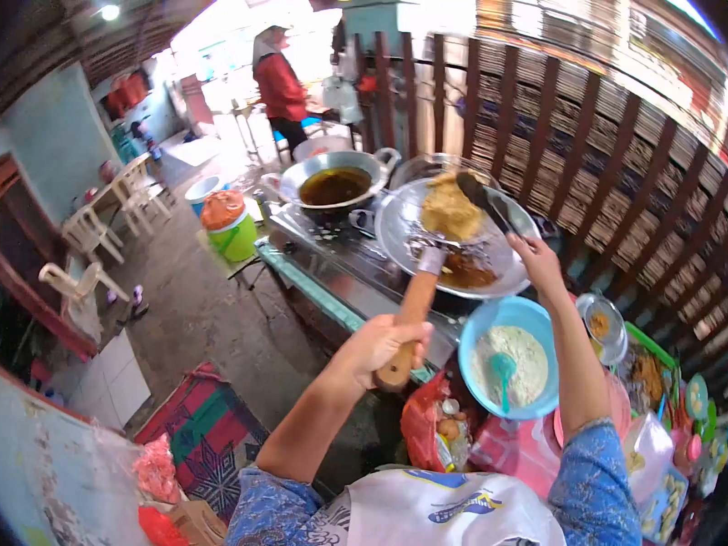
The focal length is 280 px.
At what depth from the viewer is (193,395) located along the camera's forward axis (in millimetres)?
1297

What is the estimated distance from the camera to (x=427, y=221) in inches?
21.88

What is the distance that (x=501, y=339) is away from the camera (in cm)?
61.0

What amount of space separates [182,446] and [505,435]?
63.33 inches

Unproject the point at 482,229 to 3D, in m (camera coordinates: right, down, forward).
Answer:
(0.250, -0.094, 0.549)

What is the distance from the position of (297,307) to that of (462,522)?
1.072 m

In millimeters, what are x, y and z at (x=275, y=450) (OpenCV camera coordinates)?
(-103, 205, 266)

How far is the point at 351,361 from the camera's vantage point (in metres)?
0.269

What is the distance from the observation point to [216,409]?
125.7cm

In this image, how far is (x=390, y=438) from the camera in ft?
4.000

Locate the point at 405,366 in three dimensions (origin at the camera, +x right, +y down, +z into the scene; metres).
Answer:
(0.042, 0.094, 0.271)

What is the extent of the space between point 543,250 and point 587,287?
1.035 metres

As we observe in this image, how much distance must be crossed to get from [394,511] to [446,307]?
54.0cm

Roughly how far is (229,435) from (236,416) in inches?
4.73

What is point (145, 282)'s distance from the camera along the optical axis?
1968 mm

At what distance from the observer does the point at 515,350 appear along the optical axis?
1.912 ft

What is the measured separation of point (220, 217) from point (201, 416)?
109.6 cm

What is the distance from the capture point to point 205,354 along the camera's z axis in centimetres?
147.9
